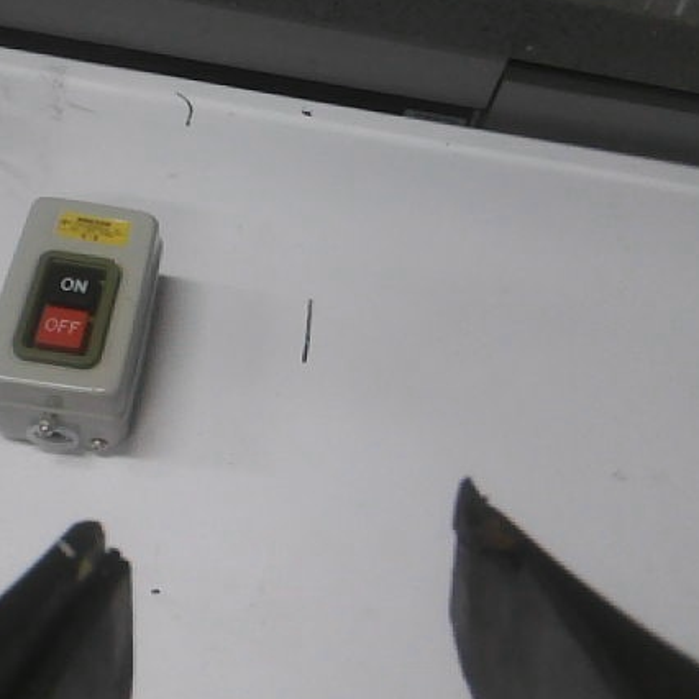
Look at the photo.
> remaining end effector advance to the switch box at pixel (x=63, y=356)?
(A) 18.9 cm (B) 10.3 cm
(A) 18.9 cm
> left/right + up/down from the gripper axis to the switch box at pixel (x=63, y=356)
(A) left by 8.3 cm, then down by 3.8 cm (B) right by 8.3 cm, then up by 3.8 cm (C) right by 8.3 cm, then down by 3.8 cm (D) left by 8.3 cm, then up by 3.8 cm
(A) left by 8.3 cm, then down by 3.8 cm
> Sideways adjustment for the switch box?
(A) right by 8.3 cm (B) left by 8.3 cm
(B) left by 8.3 cm
